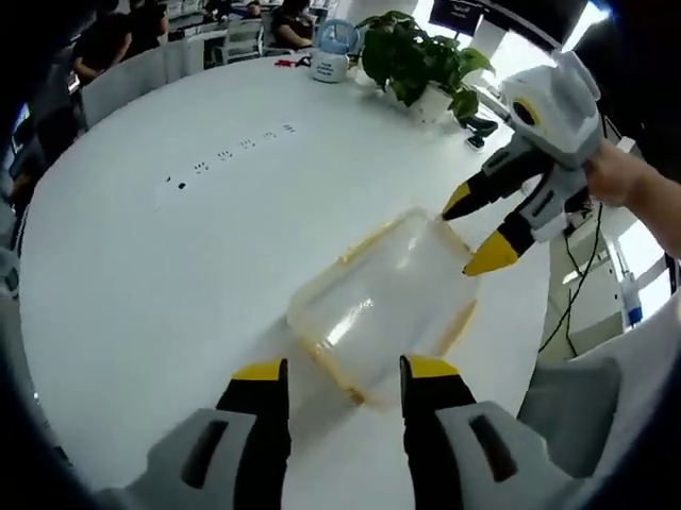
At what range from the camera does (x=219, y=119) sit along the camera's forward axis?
1.086 feet

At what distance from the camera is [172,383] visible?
0.463 ft

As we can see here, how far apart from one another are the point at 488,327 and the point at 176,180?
1.615 feet

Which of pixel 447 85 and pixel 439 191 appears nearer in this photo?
pixel 439 191

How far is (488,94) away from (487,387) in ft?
12.955

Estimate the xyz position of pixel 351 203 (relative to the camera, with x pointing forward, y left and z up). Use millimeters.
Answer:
(296, -8, 68)

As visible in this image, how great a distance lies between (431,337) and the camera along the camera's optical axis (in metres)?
0.231

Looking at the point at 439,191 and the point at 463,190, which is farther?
the point at 439,191

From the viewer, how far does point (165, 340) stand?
0.158 meters

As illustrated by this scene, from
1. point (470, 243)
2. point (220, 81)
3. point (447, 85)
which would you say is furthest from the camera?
point (220, 81)

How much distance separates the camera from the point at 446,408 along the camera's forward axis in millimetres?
57

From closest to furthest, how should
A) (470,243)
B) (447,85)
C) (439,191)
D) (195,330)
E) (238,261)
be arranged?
(195,330)
(238,261)
(470,243)
(439,191)
(447,85)

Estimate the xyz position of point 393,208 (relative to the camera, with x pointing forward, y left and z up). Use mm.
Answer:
(311, -67, 65)

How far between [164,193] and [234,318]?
0.210 metres

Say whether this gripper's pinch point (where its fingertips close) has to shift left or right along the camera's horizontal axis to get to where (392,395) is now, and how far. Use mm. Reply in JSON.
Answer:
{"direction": "right", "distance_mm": 49}

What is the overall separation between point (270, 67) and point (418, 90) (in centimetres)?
49.9

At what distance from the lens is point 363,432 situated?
0.167 metres

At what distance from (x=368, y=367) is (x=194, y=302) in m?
0.186

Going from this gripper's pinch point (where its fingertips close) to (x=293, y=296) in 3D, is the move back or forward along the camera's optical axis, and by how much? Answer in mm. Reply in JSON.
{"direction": "forward", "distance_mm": 93}

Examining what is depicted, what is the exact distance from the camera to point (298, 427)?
0.157 metres

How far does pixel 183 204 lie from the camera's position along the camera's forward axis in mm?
232

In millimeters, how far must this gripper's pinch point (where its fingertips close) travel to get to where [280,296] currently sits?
110

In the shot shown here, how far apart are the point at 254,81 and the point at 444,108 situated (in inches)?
20.06

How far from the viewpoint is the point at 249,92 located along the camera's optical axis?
1.322 ft

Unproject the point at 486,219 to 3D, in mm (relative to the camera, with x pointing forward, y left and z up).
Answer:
(369, -271, 68)

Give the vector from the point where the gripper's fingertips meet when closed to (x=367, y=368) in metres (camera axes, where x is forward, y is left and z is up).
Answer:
(0.076, -0.024, -0.061)

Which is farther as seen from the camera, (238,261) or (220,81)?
(220,81)
